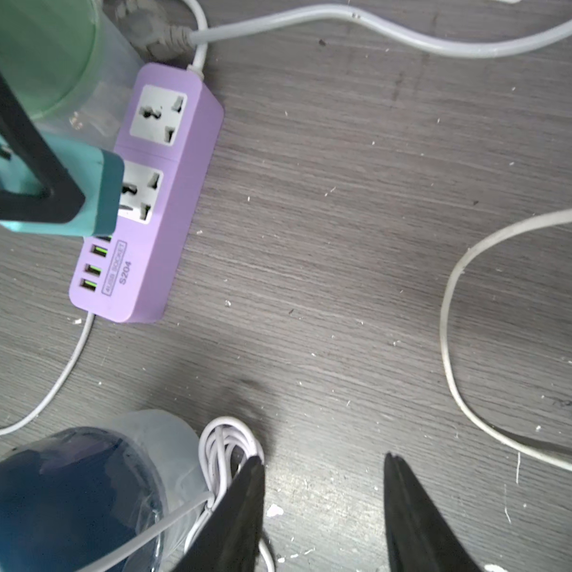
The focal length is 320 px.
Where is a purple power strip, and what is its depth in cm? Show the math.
Location: (125, 265)
Opposite edges: (110, 319), (188, 71)
Size in pixels = sqrt((188 - 110)^2 + (319 - 71)^2) = 260 px
Actual size: about 15.7 cm
Depth = focal length * actual size / size in pixels = 320 * 15.7 / 260 = 19.3 cm
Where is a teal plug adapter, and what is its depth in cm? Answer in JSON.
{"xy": [93, 165], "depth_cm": 14.6}
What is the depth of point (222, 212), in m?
0.233
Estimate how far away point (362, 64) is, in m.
0.224
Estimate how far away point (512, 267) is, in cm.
19.8
